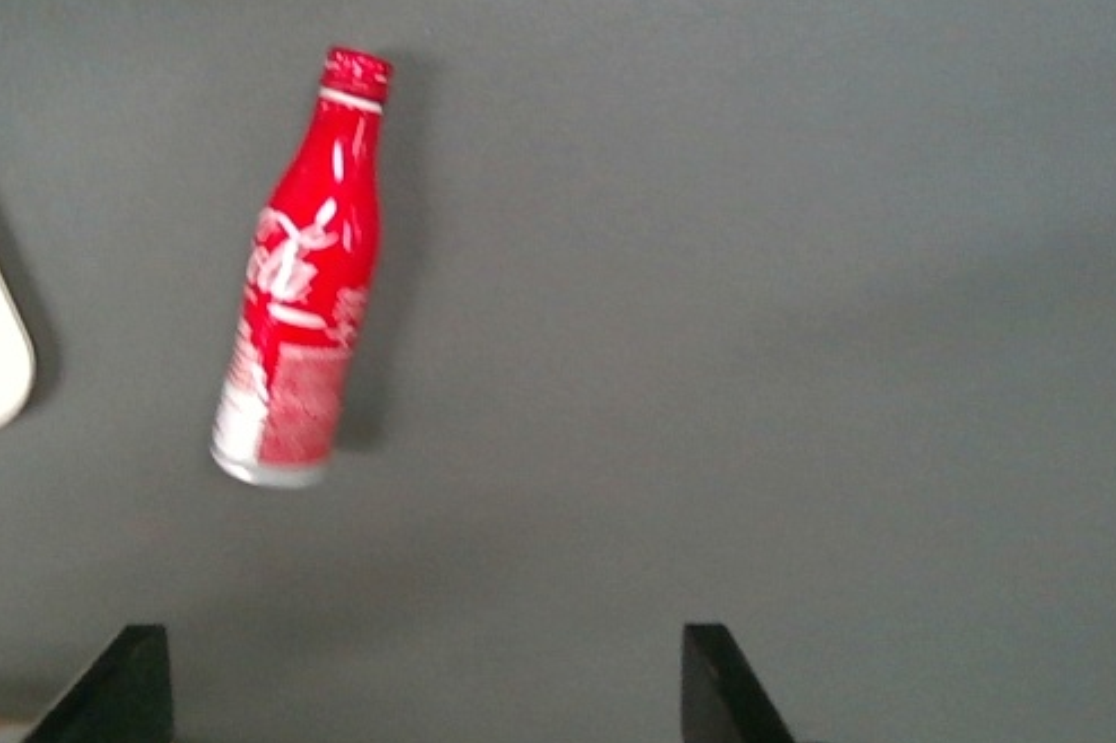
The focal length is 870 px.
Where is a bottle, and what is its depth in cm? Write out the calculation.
Pixel: (317, 233)
Opposite edges: (264, 486), (355, 51)
Apparent size = sqrt((355 - 264)**2 + (486 - 51)**2) = 444 px
Physical size ~ 18.7 cm
Distance = focal length * physical size / apparent size = 870 * 18.7 / 444 = 36.6 cm
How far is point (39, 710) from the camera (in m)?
0.461
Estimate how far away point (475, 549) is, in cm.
44.0
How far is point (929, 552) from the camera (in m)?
0.443
